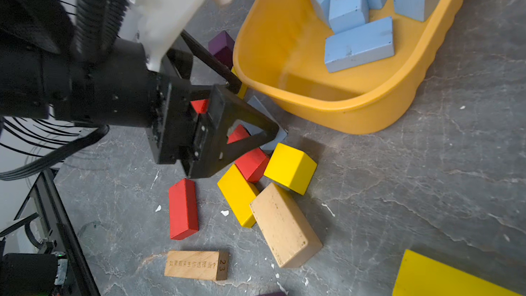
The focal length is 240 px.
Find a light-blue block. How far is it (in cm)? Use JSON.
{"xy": [363, 45], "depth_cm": 21.1}
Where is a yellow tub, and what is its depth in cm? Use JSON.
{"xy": [370, 106], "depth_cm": 15.1}
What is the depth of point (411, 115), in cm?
19.3
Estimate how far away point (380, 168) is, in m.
0.192
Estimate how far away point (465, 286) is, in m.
0.136
